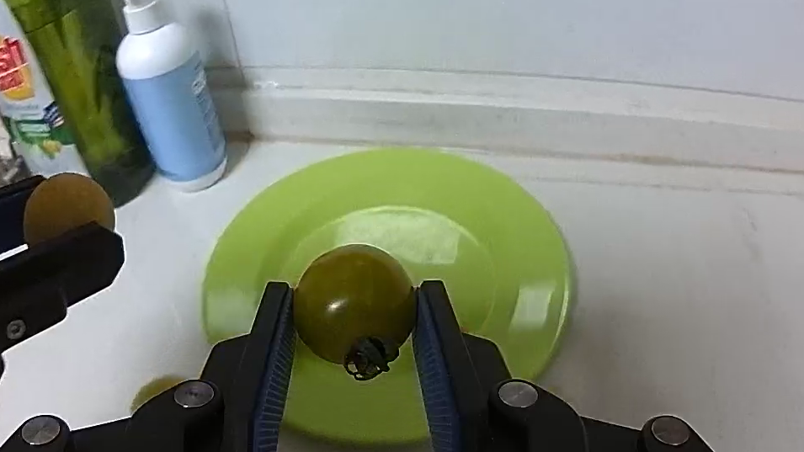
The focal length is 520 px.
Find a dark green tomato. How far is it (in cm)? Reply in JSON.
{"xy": [354, 303], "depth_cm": 10.8}
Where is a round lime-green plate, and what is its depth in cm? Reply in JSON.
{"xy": [523, 251], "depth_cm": 30.3}
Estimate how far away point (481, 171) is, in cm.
35.7
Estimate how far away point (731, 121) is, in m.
0.330
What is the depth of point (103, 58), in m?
0.351
